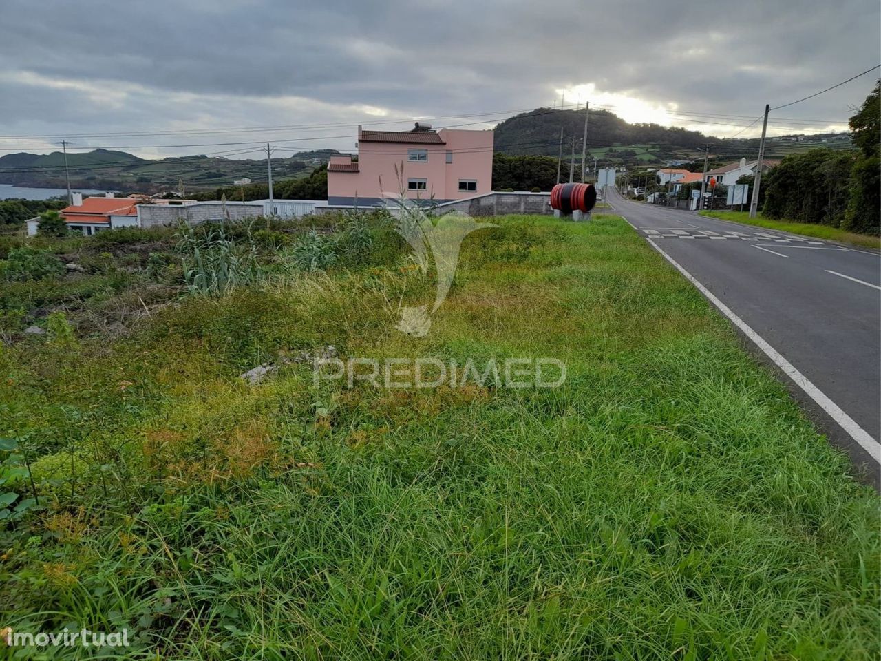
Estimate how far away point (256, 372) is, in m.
4.69
